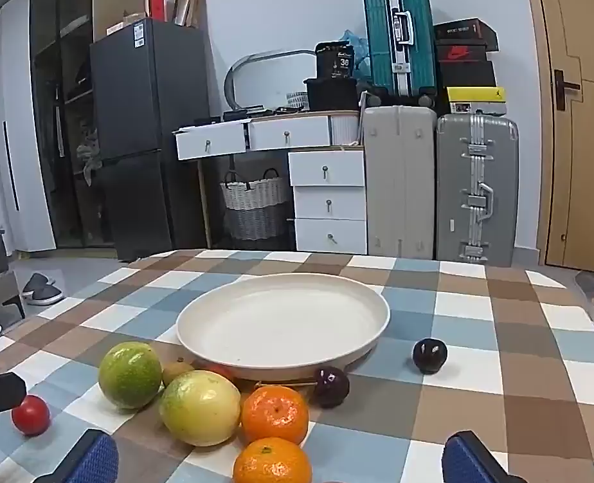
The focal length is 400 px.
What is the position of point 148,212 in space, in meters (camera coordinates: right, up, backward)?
(-0.856, 0.194, -2.200)

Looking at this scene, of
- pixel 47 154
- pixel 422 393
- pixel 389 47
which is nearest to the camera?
pixel 422 393

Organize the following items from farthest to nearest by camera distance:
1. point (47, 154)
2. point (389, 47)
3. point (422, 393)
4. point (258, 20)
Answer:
point (47, 154) → point (258, 20) → point (389, 47) → point (422, 393)

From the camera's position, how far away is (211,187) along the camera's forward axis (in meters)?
2.25

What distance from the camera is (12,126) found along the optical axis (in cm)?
266.1

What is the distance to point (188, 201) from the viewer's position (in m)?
2.19

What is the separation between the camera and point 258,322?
1.304 feet

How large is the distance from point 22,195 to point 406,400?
3586 millimetres

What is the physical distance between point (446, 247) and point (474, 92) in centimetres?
70.7

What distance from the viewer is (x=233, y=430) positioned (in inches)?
8.66

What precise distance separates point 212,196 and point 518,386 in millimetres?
2142

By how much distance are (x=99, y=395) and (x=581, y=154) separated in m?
2.28

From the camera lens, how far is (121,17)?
216.5 centimetres

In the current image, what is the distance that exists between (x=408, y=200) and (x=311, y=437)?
5.040ft

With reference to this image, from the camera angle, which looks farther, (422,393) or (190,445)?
(422,393)

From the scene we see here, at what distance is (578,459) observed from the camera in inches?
6.93

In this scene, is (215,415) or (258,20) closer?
(215,415)

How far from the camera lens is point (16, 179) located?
2795 millimetres

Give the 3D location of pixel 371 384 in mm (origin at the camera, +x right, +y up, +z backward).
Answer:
(58, -107, -284)

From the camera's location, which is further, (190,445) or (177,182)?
(177,182)

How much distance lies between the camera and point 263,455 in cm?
17.7

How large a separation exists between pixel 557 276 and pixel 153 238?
2256 millimetres

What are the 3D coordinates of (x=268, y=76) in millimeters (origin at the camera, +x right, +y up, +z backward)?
(-155, 980, -2175)
